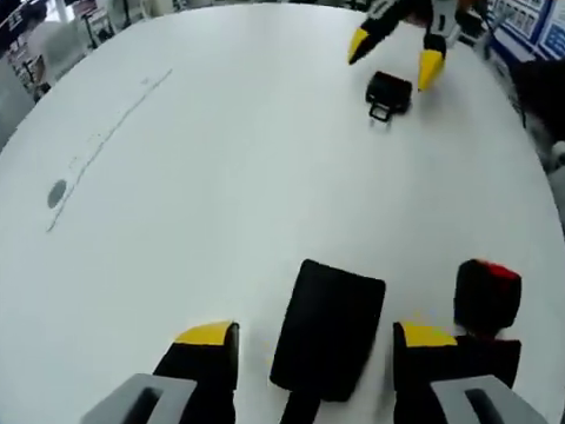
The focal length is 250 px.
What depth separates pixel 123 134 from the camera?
25.6 centimetres

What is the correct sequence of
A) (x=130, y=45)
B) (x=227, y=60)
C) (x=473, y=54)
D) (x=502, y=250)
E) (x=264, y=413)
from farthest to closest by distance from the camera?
(x=130, y=45) → (x=473, y=54) → (x=227, y=60) → (x=502, y=250) → (x=264, y=413)

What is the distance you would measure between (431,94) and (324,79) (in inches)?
6.04

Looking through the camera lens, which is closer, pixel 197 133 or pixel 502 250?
pixel 502 250

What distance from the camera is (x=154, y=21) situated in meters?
0.603

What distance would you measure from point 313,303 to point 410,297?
2.95 inches

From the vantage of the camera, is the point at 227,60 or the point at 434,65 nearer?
the point at 434,65

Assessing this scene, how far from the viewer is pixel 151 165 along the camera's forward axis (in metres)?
0.224

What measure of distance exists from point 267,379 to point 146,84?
1.365 feet

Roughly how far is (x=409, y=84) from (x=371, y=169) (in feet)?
0.439

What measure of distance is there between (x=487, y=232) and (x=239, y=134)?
0.255 metres

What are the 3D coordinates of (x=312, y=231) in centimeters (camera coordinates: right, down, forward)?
(2.2, 1.4, 18.0)

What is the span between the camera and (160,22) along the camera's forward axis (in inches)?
22.46

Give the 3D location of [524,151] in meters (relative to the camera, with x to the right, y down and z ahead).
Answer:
(0.338, -0.084, 0.218)

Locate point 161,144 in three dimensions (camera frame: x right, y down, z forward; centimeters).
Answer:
(-13.1, -7.0, 23.8)

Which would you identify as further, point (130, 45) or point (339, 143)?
point (130, 45)

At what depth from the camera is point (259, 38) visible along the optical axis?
37.8cm

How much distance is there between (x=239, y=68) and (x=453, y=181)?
12.22 inches

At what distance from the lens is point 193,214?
7.58 inches

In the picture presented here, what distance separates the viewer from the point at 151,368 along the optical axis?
0.434 ft

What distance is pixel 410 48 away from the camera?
0.363 metres

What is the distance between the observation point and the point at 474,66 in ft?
1.160

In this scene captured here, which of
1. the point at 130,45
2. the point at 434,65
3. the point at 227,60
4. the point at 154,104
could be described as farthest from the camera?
the point at 130,45
